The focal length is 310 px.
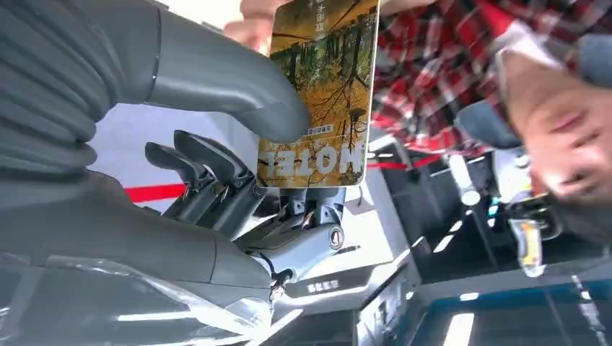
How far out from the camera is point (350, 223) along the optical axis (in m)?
4.95
